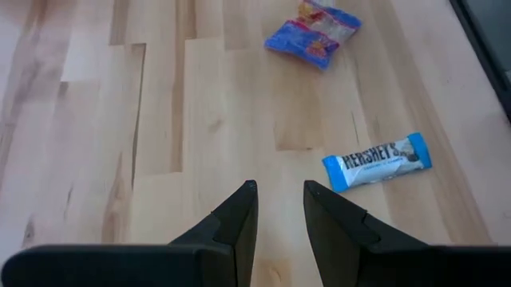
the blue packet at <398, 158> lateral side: right
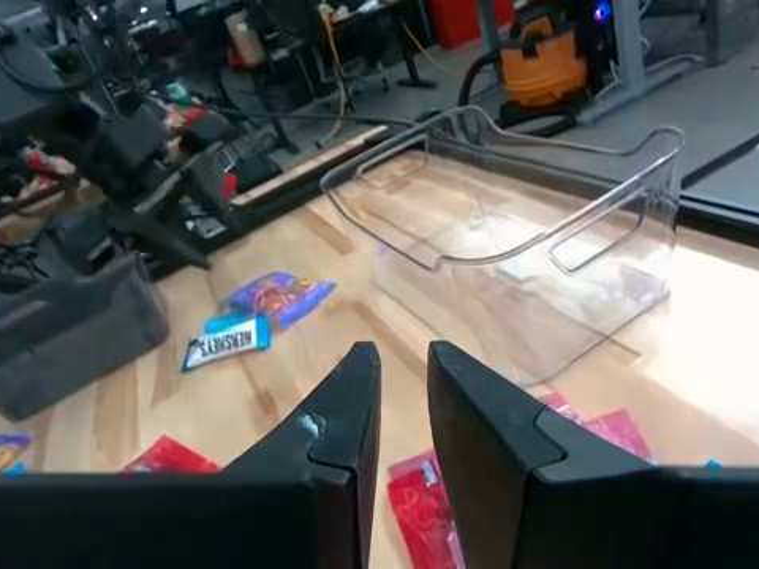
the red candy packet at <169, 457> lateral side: left
